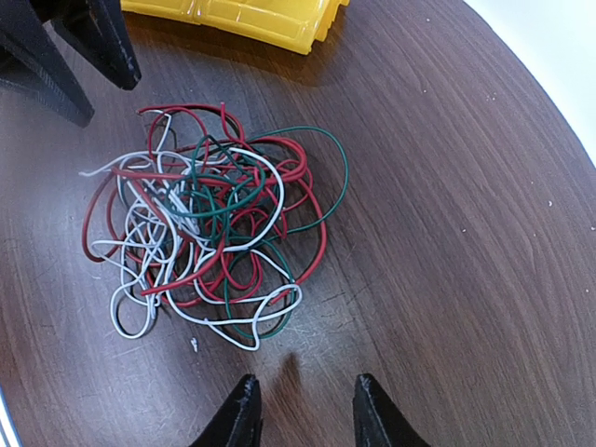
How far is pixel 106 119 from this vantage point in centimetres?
23.3

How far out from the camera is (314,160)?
24.3cm

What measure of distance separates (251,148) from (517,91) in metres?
0.350

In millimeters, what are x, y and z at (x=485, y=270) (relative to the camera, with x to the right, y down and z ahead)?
(152, 41, 230)

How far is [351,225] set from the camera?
22.8 cm

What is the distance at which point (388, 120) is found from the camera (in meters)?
0.267

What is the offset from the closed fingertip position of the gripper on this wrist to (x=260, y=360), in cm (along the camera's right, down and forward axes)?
(-2.9, 3.5, 9.7)

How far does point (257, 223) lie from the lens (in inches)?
8.33

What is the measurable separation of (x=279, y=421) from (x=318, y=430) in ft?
0.086

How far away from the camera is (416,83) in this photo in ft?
0.957

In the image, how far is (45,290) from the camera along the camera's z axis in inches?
7.07

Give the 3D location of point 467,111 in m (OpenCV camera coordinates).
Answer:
(0.175, -0.117, 0.289)

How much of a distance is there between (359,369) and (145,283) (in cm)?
15.5

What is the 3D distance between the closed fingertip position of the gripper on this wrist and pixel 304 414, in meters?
0.113

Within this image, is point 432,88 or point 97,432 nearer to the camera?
point 97,432

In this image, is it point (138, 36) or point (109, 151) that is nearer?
point (109, 151)

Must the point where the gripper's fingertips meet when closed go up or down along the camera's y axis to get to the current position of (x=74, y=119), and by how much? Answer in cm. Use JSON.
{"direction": "up", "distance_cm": 9.8}

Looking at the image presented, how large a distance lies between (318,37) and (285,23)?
0.052 meters

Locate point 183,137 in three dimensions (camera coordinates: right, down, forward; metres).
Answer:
(-0.095, -0.068, 0.236)

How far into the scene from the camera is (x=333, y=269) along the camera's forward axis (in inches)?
8.47

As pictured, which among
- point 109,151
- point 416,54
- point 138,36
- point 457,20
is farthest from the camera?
point 457,20

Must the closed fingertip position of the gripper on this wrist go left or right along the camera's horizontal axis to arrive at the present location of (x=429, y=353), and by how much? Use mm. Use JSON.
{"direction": "right", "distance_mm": 90}

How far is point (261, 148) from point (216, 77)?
90 mm

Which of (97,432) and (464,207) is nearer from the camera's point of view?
(97,432)

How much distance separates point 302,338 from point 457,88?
30.1 centimetres

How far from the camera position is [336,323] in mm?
203

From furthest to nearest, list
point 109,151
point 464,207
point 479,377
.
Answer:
point 464,207, point 109,151, point 479,377
